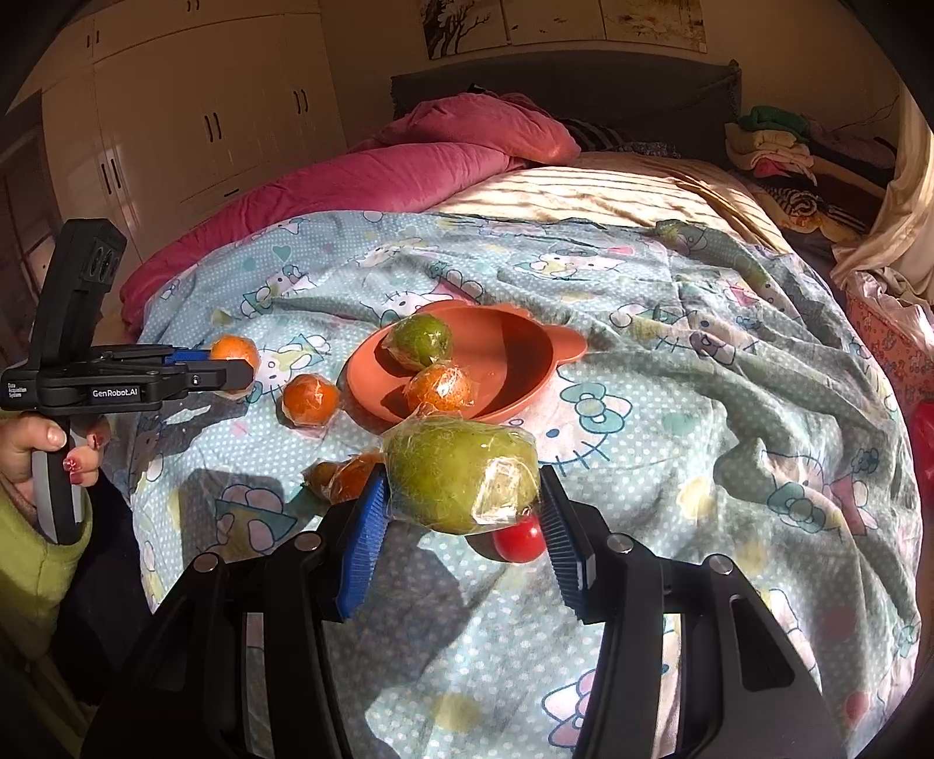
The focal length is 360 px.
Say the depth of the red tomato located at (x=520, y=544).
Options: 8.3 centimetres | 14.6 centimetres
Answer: 14.6 centimetres
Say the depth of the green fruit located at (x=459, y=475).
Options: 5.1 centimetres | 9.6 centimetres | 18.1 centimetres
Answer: 9.6 centimetres
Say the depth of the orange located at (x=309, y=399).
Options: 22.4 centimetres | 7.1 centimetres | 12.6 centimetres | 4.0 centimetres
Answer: 22.4 centimetres
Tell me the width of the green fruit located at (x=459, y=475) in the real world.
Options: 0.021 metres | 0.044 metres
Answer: 0.044 metres
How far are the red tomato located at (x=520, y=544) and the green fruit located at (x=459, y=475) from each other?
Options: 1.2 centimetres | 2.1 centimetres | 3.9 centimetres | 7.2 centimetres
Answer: 7.2 centimetres
